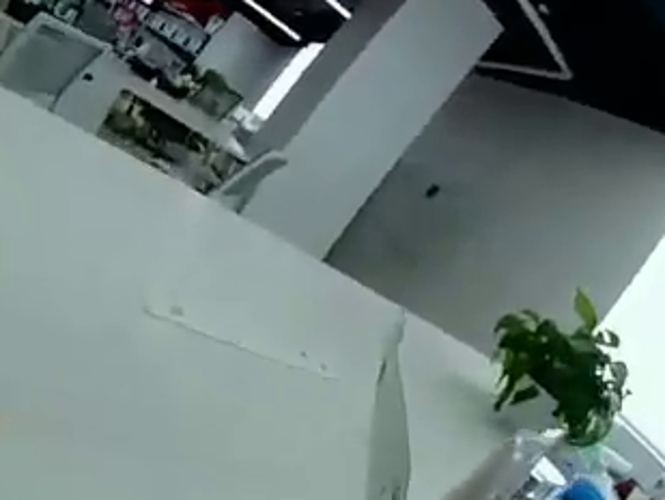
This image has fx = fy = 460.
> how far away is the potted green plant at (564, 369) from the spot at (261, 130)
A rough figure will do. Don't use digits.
Two hundred eighty-five centimetres.
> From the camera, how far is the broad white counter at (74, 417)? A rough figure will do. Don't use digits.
Twenty-seven centimetres.
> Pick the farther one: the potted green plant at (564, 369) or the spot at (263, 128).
The spot at (263, 128).
